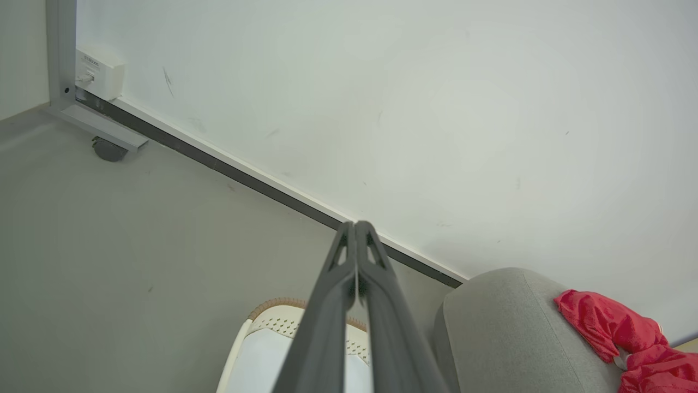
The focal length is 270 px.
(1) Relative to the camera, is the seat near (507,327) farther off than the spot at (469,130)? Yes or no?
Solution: no
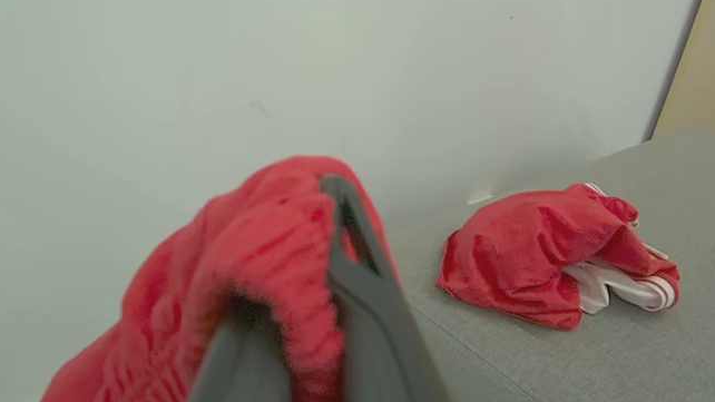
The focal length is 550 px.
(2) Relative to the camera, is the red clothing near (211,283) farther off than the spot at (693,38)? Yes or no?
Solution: no
